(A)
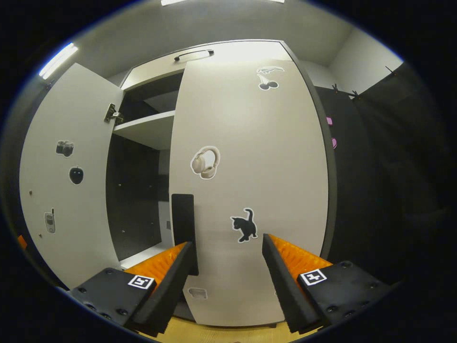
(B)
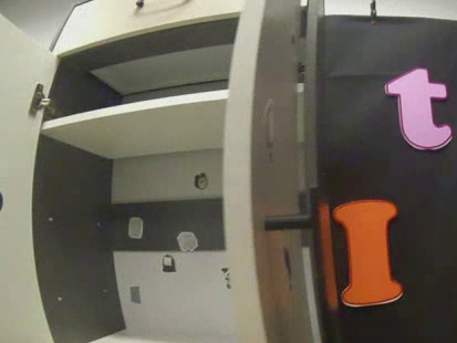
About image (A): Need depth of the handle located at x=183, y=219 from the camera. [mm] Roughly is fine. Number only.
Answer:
194
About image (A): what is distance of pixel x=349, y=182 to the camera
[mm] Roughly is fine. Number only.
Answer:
669
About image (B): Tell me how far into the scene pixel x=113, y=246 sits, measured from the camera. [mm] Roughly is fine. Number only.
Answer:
880
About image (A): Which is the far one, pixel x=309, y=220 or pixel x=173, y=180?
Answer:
pixel x=173, y=180
